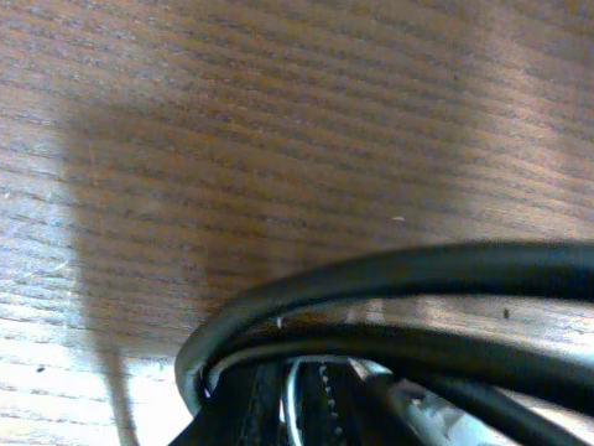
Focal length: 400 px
| pixel (556,113) z distance from camera | 4 inches |
| depth at pixel (146,164) | 3 inches |
| pixel (381,345) distance from pixel (146,164) | 3 inches |
| true distance pixel (347,165) to pixel (165,325) | 2 inches |
